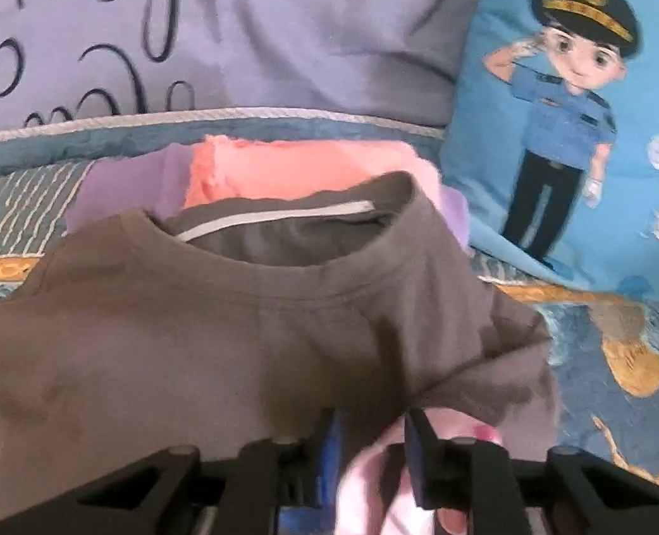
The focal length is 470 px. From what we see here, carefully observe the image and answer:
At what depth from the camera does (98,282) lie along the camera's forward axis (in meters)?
0.230

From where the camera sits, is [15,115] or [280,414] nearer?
[280,414]

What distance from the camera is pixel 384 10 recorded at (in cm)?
37.6

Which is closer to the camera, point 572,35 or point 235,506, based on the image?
point 235,506

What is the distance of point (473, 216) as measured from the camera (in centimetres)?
38.2

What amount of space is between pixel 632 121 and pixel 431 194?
214mm

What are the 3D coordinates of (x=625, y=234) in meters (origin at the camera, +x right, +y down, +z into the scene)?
(0.258, -0.033, 0.358)

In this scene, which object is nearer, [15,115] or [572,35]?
[572,35]

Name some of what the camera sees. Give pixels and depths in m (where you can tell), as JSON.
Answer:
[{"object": "cuff", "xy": [517, 394]}, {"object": "blue cartoon-police cushion", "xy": [611, 125], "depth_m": 0.327}]

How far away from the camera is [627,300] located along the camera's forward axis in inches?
15.99

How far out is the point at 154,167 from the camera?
303 millimetres

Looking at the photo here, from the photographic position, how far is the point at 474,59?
357 millimetres

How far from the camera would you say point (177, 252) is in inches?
9.10

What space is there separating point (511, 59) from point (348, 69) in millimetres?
146

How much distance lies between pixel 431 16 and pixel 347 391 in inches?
13.53

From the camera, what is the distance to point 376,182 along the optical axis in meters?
0.252

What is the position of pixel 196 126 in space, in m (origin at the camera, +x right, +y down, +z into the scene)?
(-0.123, -0.130, 0.409)

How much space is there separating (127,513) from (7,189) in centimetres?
41.4
